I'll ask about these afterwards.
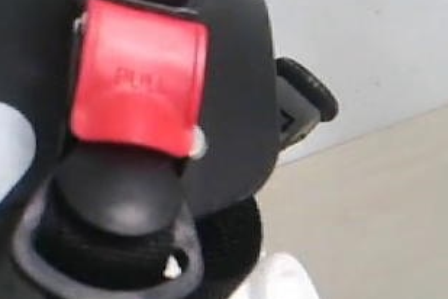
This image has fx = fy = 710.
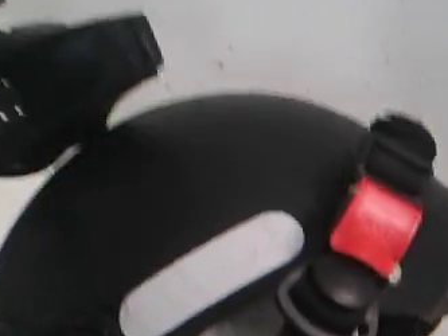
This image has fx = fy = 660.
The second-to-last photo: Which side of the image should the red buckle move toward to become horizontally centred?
right
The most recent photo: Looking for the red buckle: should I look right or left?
right
